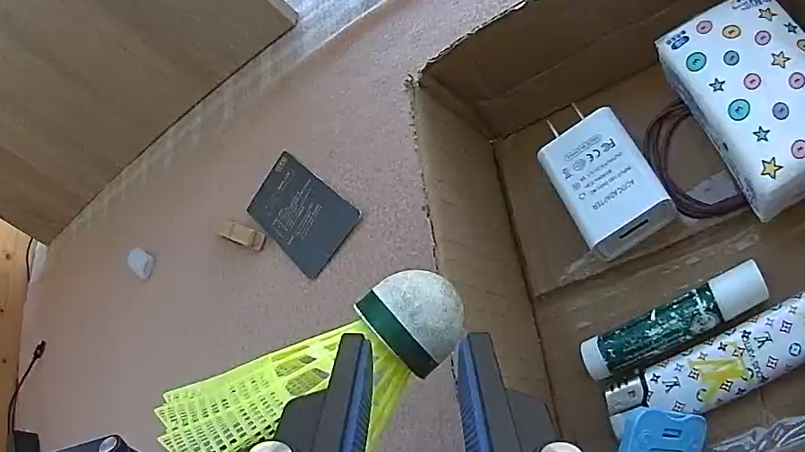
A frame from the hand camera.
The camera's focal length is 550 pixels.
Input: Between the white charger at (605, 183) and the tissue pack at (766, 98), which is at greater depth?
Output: The white charger.
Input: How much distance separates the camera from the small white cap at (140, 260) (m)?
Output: Roughly 0.440 m.
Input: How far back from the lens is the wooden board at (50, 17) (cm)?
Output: Roughly 39.6 cm.
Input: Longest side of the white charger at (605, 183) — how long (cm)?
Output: Roughly 5.1 cm.
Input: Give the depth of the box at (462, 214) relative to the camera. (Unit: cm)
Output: Roughly 20.6 cm.
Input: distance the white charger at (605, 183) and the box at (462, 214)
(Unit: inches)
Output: Roughly 2.1 in.
